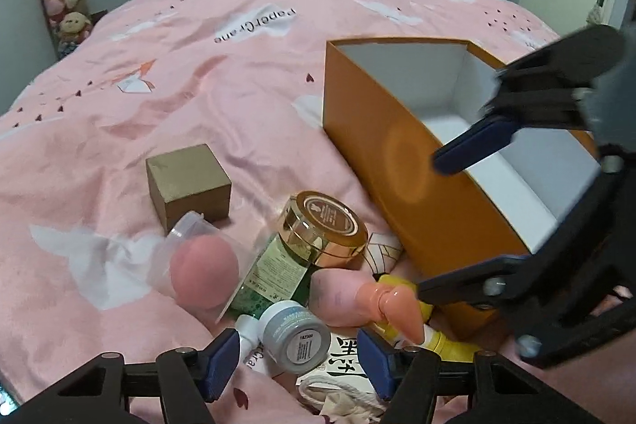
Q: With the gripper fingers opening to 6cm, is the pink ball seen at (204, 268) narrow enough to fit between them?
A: Yep
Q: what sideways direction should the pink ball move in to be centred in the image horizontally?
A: Right
